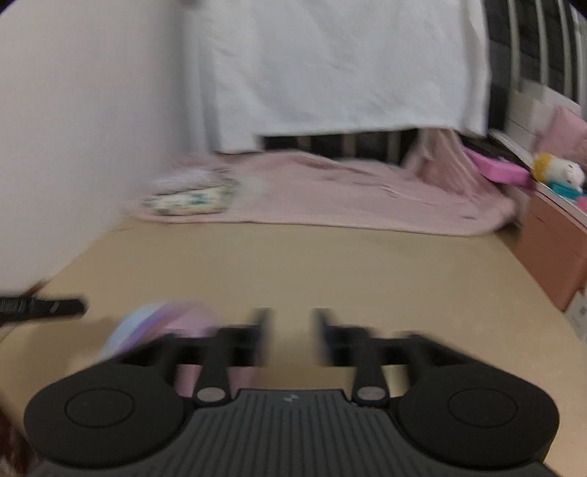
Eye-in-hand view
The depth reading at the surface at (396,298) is 31.2 cm.
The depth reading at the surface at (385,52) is 49.2 cm.
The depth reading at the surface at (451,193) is 53.3 cm.
